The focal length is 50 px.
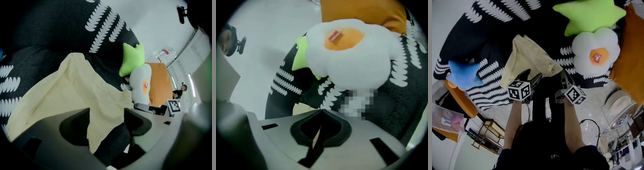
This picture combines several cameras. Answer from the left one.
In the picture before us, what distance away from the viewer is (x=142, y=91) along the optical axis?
0.919 feet

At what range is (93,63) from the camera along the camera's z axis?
0.753 feet

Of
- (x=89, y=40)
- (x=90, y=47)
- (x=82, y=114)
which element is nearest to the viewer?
(x=82, y=114)

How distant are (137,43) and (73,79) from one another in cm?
52.9

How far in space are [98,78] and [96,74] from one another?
0.02 metres

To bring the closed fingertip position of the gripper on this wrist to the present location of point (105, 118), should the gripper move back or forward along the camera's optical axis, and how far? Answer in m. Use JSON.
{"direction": "forward", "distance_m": 0.026}

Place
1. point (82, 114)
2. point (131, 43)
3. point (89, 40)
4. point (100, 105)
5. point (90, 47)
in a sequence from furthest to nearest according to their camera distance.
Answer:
1. point (131, 43)
2. point (90, 47)
3. point (89, 40)
4. point (100, 105)
5. point (82, 114)

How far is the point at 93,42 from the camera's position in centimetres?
20.1

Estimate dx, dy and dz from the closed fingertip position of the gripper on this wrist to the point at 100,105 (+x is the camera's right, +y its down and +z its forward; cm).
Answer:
(-2.6, 0.9, 3.9)

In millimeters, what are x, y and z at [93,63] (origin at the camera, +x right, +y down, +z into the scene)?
(-62, -104, 231)

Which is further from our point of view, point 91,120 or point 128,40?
point 128,40

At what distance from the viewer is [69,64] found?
13.8 centimetres

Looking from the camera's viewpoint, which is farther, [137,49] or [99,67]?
[137,49]

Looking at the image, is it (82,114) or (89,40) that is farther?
(89,40)

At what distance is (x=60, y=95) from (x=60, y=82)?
0.125ft

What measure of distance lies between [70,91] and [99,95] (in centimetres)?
8.6

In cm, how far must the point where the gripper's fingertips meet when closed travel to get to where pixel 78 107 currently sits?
8.2

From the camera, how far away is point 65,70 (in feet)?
0.41

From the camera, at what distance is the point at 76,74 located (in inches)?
5.73

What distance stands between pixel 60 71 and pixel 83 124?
0.496 ft

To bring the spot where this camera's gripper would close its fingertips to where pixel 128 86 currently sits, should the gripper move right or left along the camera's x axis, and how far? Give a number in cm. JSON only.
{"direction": "right", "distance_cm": 13.3}

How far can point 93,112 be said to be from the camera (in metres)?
0.13

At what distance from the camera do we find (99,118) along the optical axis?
13.0cm

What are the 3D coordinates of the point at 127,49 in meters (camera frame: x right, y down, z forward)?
(0.127, -0.216, 0.256)

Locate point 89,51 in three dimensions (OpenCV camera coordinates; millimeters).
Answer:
(-93, -184, 236)

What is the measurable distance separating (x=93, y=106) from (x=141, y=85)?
303mm

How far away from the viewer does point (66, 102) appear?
0.10 metres
